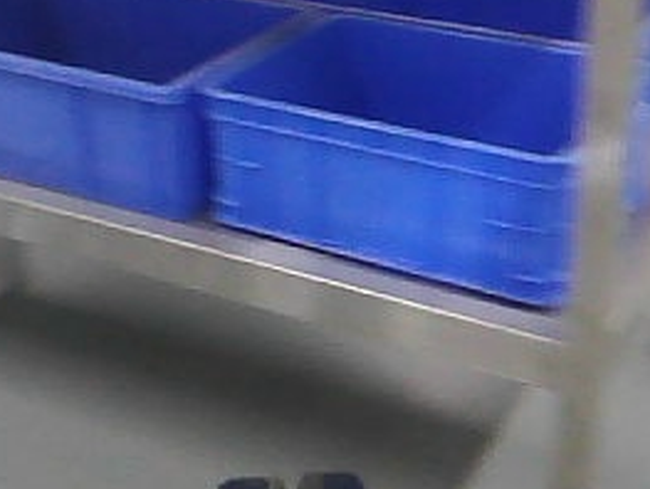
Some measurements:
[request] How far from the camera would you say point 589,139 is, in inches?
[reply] 41.3 inches.
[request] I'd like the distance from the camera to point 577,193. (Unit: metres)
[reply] 1.097 metres, roughly.
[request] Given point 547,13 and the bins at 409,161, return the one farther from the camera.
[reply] Point 547,13 is deeper.
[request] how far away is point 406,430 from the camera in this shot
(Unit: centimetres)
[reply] It's roughly 169.6 centimetres from the lens.
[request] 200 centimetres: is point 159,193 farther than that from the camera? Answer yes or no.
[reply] No.
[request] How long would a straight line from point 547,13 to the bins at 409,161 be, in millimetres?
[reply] Roughly 606 millimetres.
